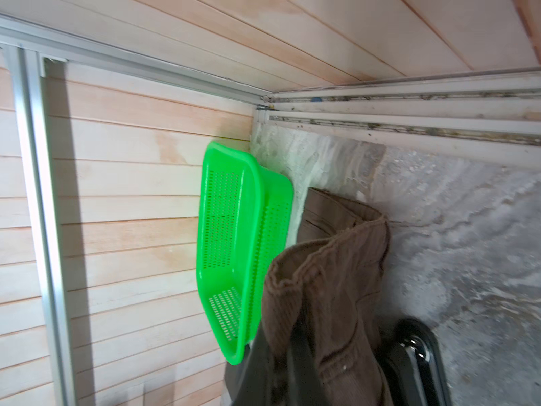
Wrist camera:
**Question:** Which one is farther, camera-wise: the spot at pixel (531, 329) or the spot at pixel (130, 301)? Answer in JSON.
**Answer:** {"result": "spot at pixel (130, 301)"}

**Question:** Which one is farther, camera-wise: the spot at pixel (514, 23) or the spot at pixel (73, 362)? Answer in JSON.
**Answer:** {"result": "spot at pixel (73, 362)"}

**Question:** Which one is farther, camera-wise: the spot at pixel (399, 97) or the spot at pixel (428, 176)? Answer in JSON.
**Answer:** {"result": "spot at pixel (399, 97)"}

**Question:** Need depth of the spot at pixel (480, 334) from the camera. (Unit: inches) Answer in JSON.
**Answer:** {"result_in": 7.8}

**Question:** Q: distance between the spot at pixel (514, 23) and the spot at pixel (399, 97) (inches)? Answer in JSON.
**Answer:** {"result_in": 5.7}

